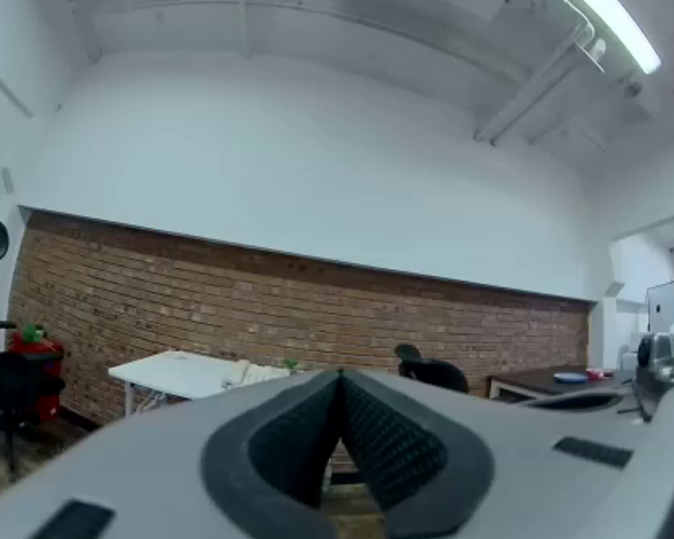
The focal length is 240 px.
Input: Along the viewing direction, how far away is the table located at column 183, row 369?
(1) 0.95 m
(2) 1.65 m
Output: (1)
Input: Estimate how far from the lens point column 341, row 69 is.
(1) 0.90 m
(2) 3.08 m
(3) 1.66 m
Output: (3)
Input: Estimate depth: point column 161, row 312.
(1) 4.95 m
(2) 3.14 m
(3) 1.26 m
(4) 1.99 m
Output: (3)
